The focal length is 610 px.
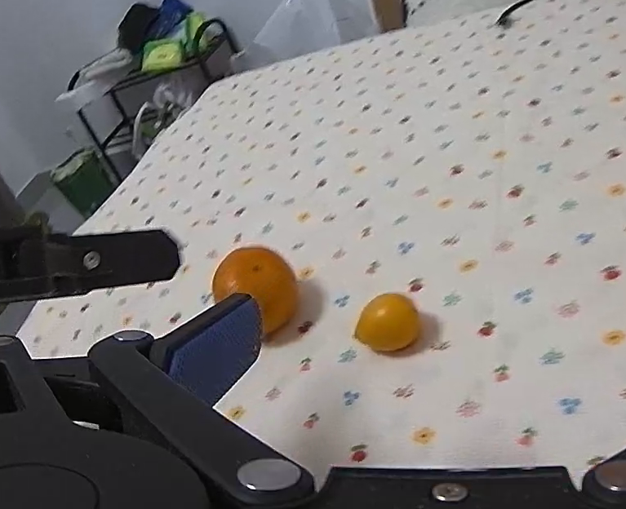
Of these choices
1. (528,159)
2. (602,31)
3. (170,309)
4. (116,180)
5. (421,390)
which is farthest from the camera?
(116,180)

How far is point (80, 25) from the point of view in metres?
2.087

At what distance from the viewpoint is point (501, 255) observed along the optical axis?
26.7 centimetres

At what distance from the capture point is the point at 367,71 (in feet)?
1.581

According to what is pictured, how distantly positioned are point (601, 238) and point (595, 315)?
0.143 feet

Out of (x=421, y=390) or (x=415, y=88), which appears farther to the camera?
(x=415, y=88)

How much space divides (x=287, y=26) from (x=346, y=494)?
1647 mm

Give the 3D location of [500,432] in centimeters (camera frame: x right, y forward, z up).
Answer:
(6.4, 20.4, -6.5)

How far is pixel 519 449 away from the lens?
0.644ft

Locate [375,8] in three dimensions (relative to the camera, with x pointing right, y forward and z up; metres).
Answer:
(0.163, 1.648, 0.704)

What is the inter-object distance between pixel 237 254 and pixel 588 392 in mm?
169

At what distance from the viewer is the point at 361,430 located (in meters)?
0.233

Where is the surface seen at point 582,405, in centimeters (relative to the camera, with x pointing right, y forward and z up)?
(9.2, 19.6, -5.7)

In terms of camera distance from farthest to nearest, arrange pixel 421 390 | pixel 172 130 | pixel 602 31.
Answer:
pixel 172 130
pixel 602 31
pixel 421 390

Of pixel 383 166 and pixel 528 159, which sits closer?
pixel 528 159

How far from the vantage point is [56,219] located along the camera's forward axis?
249.0cm

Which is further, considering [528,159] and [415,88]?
[415,88]

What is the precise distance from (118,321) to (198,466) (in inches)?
12.30

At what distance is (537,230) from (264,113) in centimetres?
29.4

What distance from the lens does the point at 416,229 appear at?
0.307m

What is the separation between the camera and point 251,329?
133mm

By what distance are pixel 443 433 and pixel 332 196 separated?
0.182 meters

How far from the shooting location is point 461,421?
0.707 feet
